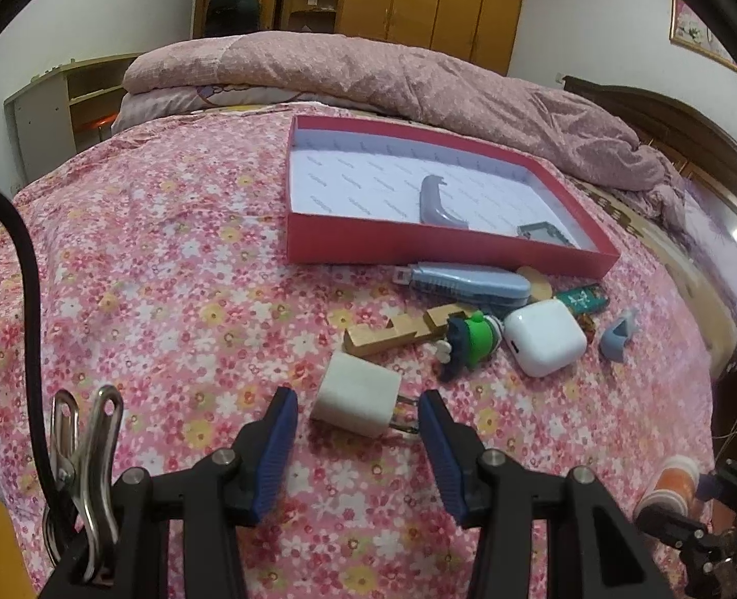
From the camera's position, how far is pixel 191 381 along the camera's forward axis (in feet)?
0.395

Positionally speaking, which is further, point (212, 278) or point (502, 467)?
point (212, 278)

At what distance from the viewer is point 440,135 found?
29.3 centimetres

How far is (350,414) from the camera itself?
108 millimetres

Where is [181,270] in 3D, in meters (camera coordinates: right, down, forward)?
(-0.106, -0.018, 0.157)

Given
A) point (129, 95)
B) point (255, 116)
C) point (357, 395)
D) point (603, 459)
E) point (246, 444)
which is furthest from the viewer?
point (129, 95)

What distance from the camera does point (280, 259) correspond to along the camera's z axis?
6.90 inches

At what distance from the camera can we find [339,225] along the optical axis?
0.501 feet

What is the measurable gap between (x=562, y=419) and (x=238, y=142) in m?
0.393

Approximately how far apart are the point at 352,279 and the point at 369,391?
0.078m

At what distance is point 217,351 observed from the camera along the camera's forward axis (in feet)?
0.432

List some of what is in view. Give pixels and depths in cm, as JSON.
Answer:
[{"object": "notched wooden block", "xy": [395, 332], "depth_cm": 14.4}, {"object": "green packet", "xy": [582, 298], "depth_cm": 19.8}, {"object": "white rounded earphone case", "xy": [544, 342], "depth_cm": 15.0}, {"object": "small blue-grey holder", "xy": [618, 336], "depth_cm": 16.7}]

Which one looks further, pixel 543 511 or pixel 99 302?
pixel 99 302

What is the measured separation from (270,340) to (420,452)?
8.4cm

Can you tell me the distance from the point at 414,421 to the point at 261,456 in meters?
0.067

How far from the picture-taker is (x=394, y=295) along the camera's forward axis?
0.171 metres

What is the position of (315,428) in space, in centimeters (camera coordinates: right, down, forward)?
(-2.2, 5.2, 12.0)

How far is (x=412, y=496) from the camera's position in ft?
0.353
